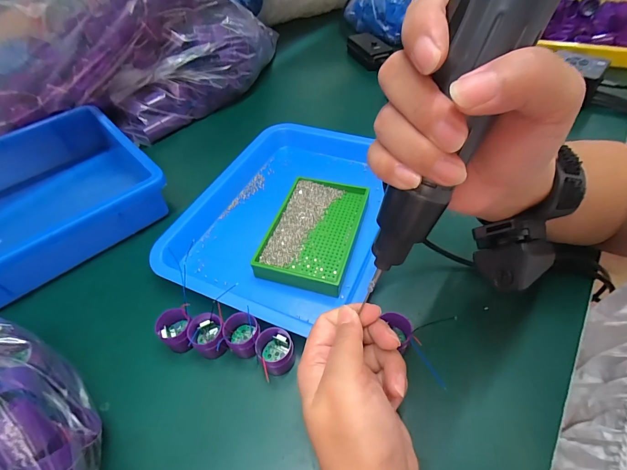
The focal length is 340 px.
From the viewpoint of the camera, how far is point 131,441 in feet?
0.868

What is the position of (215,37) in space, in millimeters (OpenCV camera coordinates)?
(-148, -298, 508)

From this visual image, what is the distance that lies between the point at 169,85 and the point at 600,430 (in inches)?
24.11

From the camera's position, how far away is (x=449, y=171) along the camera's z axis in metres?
0.151

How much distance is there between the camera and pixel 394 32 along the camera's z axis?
0.709 metres

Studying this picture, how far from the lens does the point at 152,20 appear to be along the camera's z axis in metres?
0.478

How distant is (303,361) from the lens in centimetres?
21.6

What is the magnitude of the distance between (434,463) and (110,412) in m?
0.255

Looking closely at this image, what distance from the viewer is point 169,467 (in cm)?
25.4

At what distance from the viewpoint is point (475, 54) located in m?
0.139

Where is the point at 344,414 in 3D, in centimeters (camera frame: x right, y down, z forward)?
(1.6, 9.2, 17.2)

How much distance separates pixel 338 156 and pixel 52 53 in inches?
20.61

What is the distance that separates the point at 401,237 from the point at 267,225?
0.239 meters

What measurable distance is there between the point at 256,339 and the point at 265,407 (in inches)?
2.10

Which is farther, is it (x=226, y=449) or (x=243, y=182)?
(x=243, y=182)

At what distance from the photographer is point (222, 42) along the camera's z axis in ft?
1.694

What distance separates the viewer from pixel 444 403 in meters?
0.273

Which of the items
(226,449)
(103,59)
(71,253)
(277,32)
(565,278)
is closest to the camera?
(226,449)

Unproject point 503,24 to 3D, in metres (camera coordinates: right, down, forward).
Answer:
(0.075, -0.083, 0.132)

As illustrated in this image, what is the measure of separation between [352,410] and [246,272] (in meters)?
0.206

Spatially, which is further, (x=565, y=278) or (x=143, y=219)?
(x=143, y=219)

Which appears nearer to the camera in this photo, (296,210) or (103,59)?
(296,210)

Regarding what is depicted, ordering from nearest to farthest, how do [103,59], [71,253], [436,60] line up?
[436,60], [71,253], [103,59]
